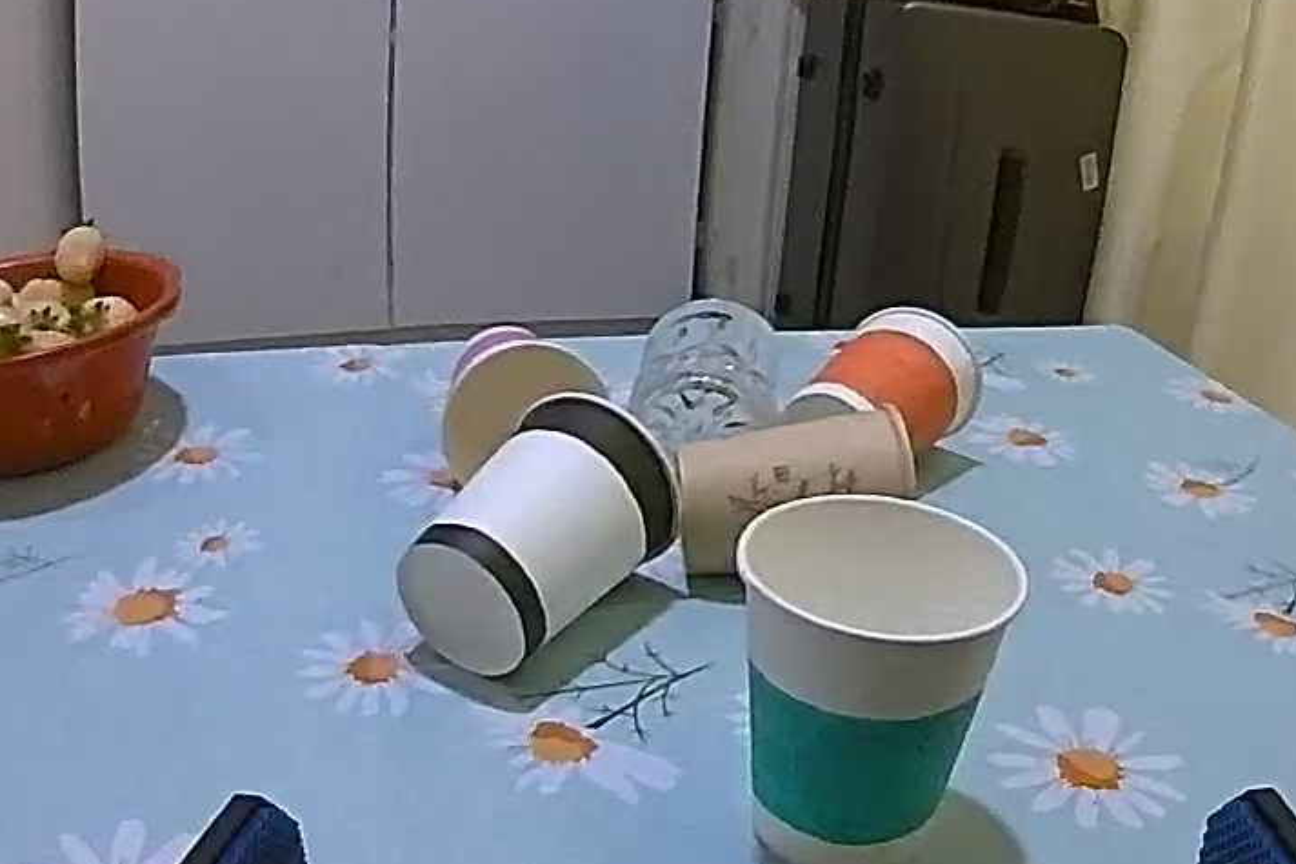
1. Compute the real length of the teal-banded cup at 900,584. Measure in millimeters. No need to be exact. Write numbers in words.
one hundred eight millimetres
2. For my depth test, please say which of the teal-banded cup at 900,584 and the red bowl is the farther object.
the red bowl
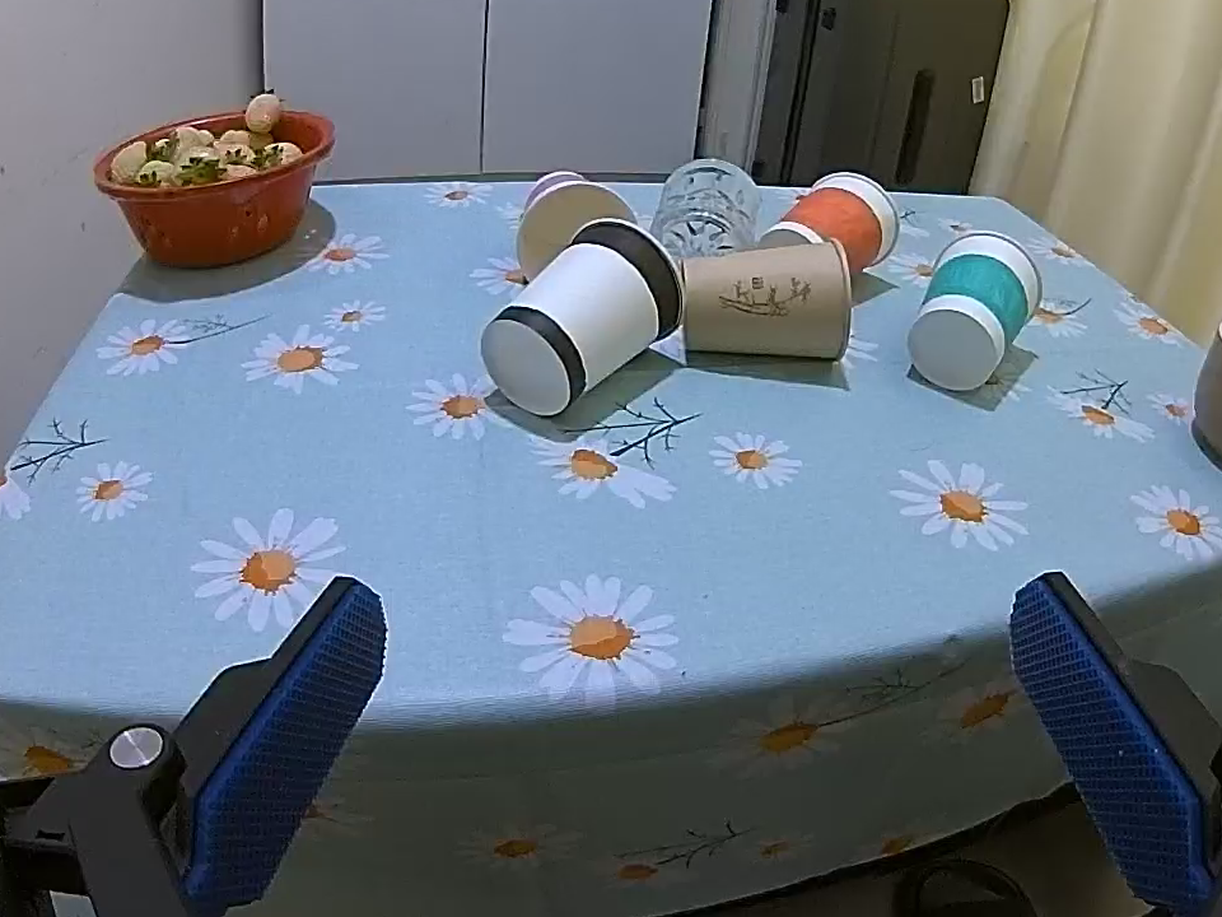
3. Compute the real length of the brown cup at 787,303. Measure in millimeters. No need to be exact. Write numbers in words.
eighty-eight millimetres
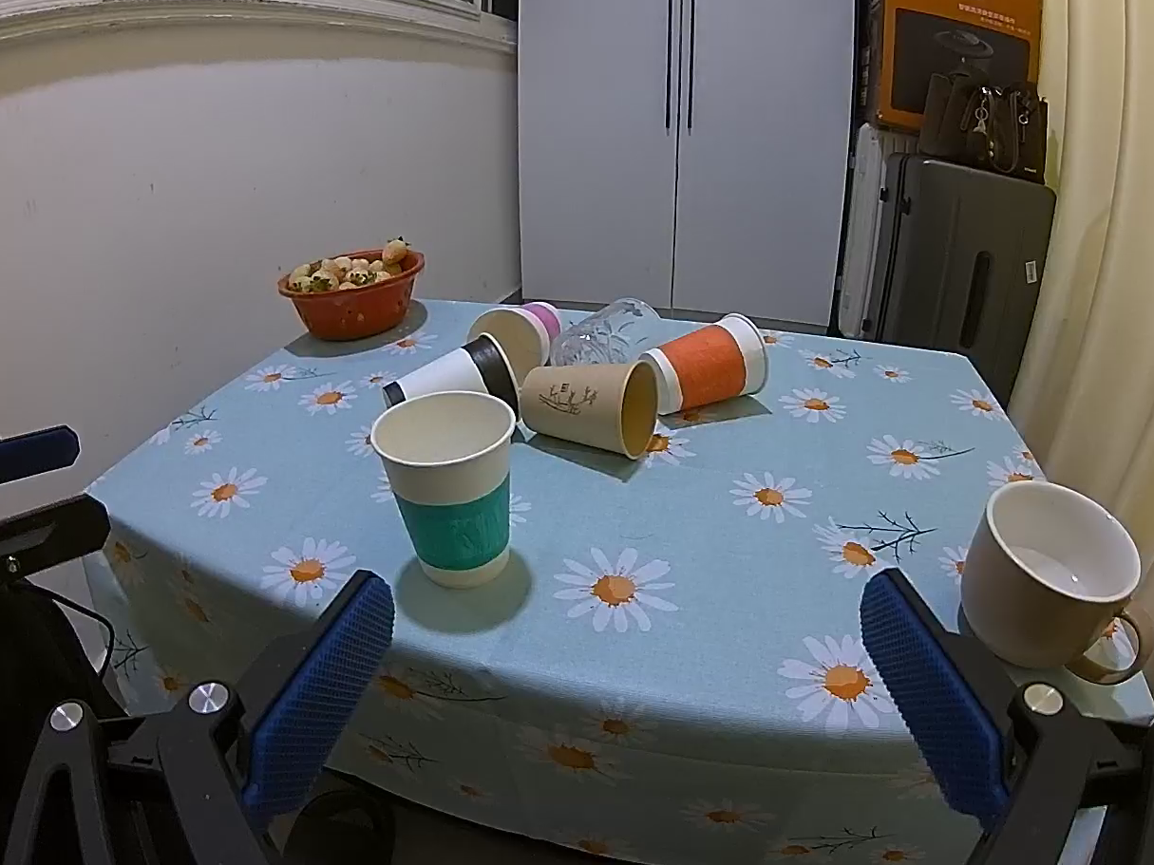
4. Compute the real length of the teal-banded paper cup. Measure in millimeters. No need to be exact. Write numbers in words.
one hundred six millimetres
